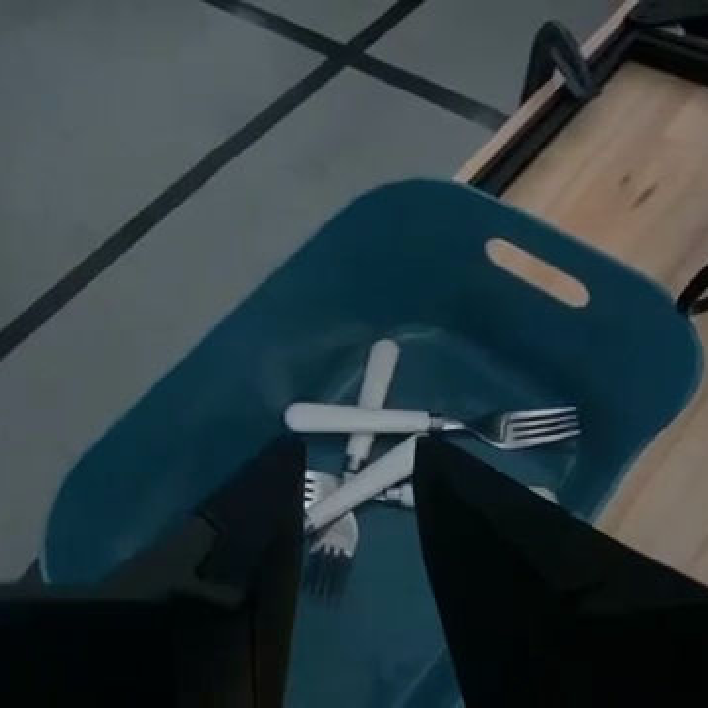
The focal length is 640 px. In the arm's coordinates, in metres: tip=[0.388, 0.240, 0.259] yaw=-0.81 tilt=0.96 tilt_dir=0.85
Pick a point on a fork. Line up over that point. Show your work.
Fork: at (508, 429)
Going straight down, the gripper lands at: (403, 690)
Gap right in the image ≈ 0.072 m
Gap up in the image ≈ 0.135 m
Image right, in the arm's axes = (cos(yaw), sin(yaw)) = (cos(-0.81), sin(-0.81)) = (0.689, -0.724)
Image up, in the arm's axes = (-sin(yaw), cos(yaw)) = (0.724, 0.689)
Move = gap right · image right + gap up · image up = 0.072 · (0.689, -0.724) + 0.135 · (0.724, 0.689) = (0.147, 0.041) m
Goal = tip + move = (0.388, 0.240) + (0.147, 0.041) = (0.535, 0.281) m
Distance to move = √(0.147² + 0.041²) = 0.153 m
Lined up to begin with (within 0.02 m)? 0.153 ≥ 0.02, so no
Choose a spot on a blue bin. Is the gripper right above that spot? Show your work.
Blue bin: at (394, 276)
Going straight down, the gripper lands at: (403, 690)
Gap right in the image ≈ 0.013 m
Gap up in the image ≈ 0.218 m
Image right, in the arm's axes = (cos(yaw), sin(yaw)) = (cos(-0.81), sin(-0.81)) = (0.689, -0.724)
Image up, in the arm's axes = (-sin(yaw), cos(yaw)) = (0.724, 0.689)
Move = gap right · image right + gap up · image up = 0.013 · (0.689, -0.724) + 0.218 · (0.724, 0.689) = (0.167, 0.141) m
Goal = tip + move = (0.388, 0.240) + (0.167, 0.141) = (0.555, 0.381) m
Distance to move = √(0.167² + 0.141²) = 0.219 m
Lined up (within 0.02 m)? 0.219 ≥ 0.02, so no
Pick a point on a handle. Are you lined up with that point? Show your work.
Handle: at (311, 415)
Going straight down, the gripper lands at: (403, 690)
Gap right in the image ≈ -0.043 m
Gap up in the image ≈ 0.145 m
Image right, in the arm's axes = (cos(yaw), sin(yaw)) = (cos(-0.81), sin(-0.81)) = (0.689, -0.724)
Image up, in the arm's axes = (-sin(yaw), cos(yaw)) = (0.724, 0.689)
Move = gap right · image right + gap up · image up = -0.043 · (0.689, -0.724) + 0.145 · (0.724, 0.689) = (0.075, 0.131) m
Goal = tip + move = (0.388, 0.240) + (0.075, 0.131) = (0.463, 0.371) m
Distance to move = √(0.075² + 0.131²) = 0.151 m
Lined up (within 0.02 m)? 0.151 ≥ 0.02, so no
